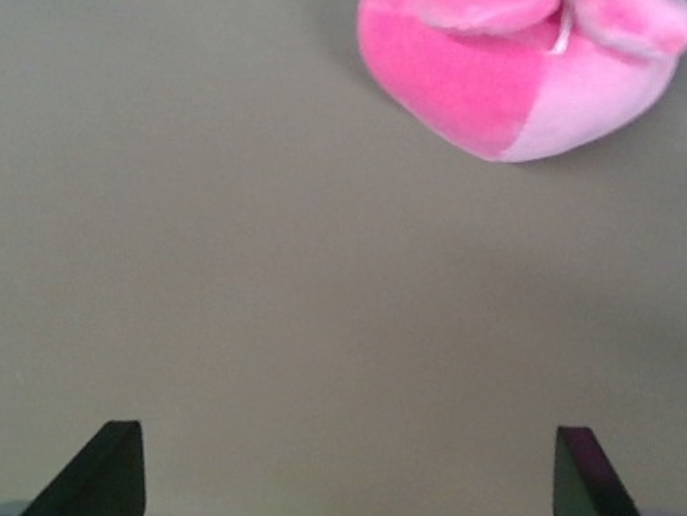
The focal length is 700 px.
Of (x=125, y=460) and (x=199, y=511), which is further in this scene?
(x=199, y=511)

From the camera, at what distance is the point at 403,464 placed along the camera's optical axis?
581 mm

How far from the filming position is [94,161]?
1.769 ft

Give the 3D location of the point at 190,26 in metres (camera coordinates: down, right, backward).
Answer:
(-0.162, -0.107, -0.486)

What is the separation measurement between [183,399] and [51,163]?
21.7cm

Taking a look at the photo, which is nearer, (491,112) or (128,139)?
(491,112)

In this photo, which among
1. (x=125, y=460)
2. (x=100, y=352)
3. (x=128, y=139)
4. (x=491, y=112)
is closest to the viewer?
(x=125, y=460)

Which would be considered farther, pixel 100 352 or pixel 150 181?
pixel 100 352

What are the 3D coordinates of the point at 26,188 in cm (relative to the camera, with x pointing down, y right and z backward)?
(-5.5, -24.7, -56.1)

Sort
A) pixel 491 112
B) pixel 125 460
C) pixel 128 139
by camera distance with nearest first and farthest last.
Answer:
1. pixel 125 460
2. pixel 491 112
3. pixel 128 139

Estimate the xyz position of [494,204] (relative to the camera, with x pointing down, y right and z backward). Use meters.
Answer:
(-0.038, 0.108, -0.491)

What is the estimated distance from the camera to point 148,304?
22.59 inches

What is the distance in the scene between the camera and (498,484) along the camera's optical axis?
570mm

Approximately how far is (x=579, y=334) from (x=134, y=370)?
1.181 ft

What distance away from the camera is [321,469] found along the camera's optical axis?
0.600 m

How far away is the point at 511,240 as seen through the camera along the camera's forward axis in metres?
0.499

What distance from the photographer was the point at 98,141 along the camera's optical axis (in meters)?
0.533

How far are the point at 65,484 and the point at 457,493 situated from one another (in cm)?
49.5

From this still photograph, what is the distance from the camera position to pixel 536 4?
263 millimetres

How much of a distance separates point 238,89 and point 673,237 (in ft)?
1.068

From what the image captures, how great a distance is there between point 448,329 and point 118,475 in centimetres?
40.2

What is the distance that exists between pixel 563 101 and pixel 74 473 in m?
0.269

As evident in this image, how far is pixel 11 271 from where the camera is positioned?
1.941 ft
